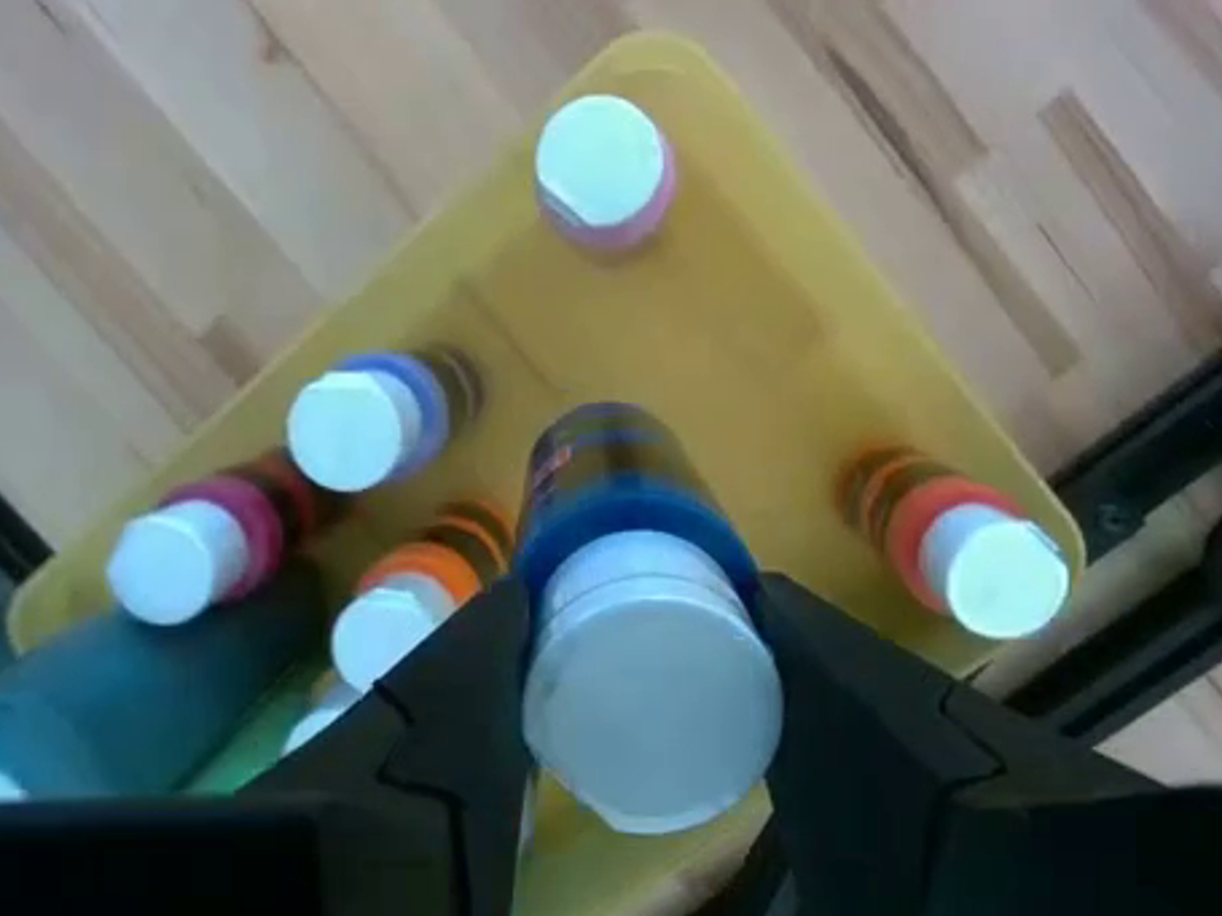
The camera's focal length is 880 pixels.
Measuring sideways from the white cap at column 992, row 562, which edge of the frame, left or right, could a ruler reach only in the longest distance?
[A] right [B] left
B

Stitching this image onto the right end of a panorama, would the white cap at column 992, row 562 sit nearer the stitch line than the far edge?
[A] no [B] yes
A

